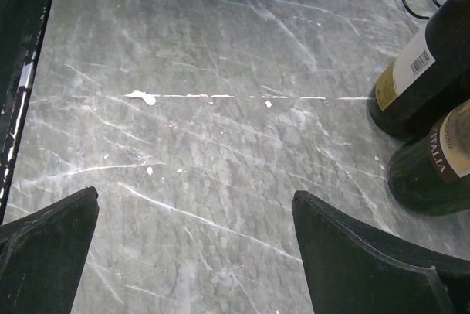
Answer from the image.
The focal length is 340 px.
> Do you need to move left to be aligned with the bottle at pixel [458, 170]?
no
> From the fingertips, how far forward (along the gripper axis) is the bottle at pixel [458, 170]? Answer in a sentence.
That'd be 2.6 in.
